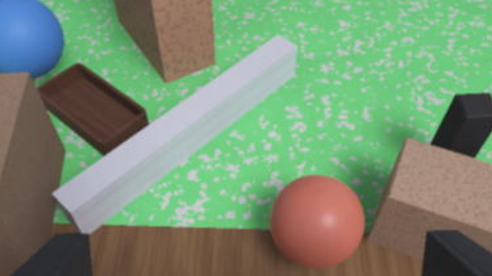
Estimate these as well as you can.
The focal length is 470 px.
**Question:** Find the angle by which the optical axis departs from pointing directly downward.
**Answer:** About 41 deg

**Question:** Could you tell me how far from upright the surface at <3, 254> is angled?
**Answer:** About 0 deg

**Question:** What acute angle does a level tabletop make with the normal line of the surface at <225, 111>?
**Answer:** About 0 deg

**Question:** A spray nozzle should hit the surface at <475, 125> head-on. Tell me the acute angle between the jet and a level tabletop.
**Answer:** About 0 deg

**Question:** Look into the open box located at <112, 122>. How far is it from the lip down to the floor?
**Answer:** About 1 centimeter

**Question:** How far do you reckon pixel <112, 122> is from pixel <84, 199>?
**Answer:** About 7 centimeters

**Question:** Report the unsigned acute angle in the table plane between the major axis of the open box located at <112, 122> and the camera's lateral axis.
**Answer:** About 41 deg

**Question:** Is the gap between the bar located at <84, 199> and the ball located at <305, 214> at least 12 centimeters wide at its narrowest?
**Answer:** No

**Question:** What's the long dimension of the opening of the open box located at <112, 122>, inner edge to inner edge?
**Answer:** About 6 centimeters

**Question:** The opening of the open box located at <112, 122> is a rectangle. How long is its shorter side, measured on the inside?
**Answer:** About 3 centimeters

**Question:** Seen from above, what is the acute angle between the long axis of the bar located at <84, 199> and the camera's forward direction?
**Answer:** About 43 deg

